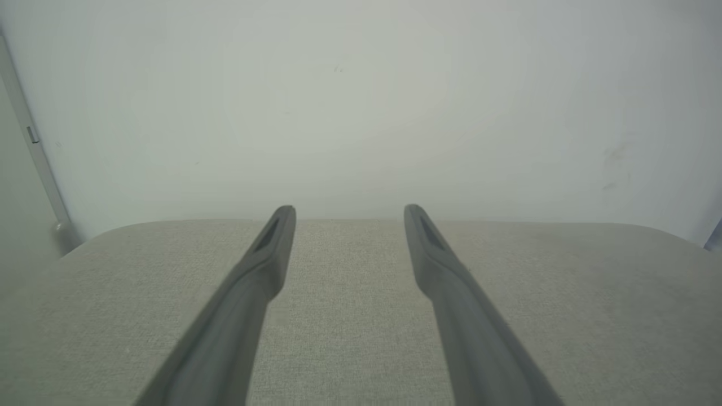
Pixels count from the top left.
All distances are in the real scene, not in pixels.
The straight-line distance between the point at [369, 80] and the point at [487, 323] is 58.4 centimeters.
The depth of the point at [487, 323] is 5.9 centimeters.
In this image, the depth of the point at [93, 120] is roughly 56.3 centimeters.
The point at [298, 153] and the point at [610, 272] are 58.8 centimeters apart.
For the point at [610, 272] versus the point at [153, 365], the deeper object is the point at [610, 272].
